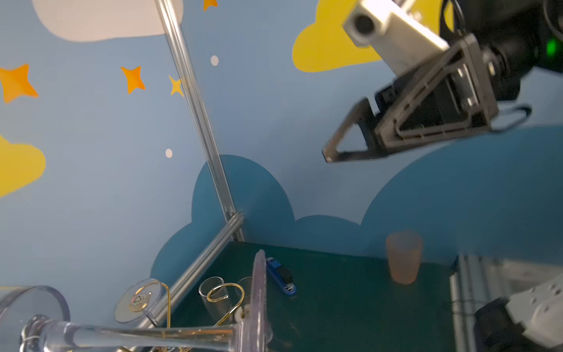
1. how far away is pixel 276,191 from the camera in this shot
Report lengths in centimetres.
approximately 89.8 cm
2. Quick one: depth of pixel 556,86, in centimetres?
approximately 57.7 cm
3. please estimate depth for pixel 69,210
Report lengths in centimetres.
approximately 49.9 cm
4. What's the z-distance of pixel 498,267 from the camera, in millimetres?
approximately 708 mm
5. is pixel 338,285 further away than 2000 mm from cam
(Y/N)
N
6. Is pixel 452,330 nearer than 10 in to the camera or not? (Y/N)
N
